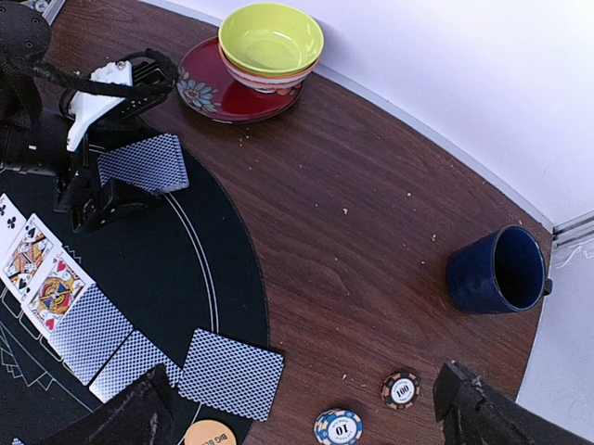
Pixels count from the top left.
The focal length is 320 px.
- Work out how far the surface at (170, 120) is from the surface at (120, 291). In metres, please. Just the number.
= 0.199
- How far does the camera sit from the surface at (348, 119)? In metres, please. Just the number.
= 0.380
- What's the camera depth reading for the surface at (344, 339)? In metres, please. Just the number.
= 0.293
